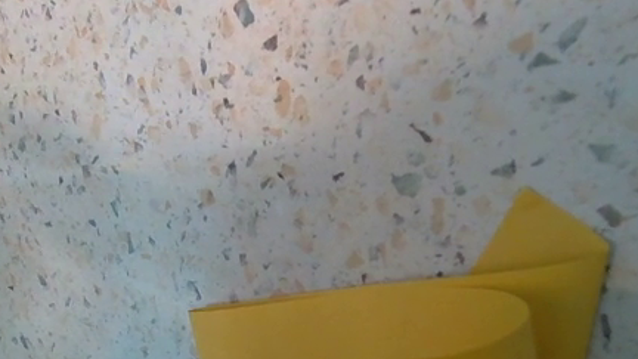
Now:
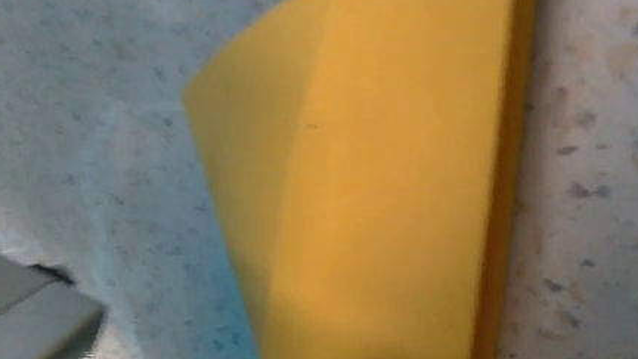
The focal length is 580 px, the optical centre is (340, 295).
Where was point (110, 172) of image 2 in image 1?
[93, 356]
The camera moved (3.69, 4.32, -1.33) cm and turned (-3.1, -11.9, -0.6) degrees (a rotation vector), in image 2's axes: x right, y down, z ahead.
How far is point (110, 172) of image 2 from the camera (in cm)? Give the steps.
Same point in image 1: (93, 356)
Lens distortion: small
Without the rotation = (93, 356) rotated by (3.1, 11.9, 0.6) degrees = (226, 320)
Parallax in y = 320 - 172 = 148 px
Pixels from centre = 320 - 295 = 25 px
Depth = (focal length * move down - pixels from centre * move ahead) / parallax = (580 * 4.32 - 25 * (-1.33)) / 148 = (2505.6 - (-33.25)) / 148 = 2538.85 / 148 = 17.2 cm
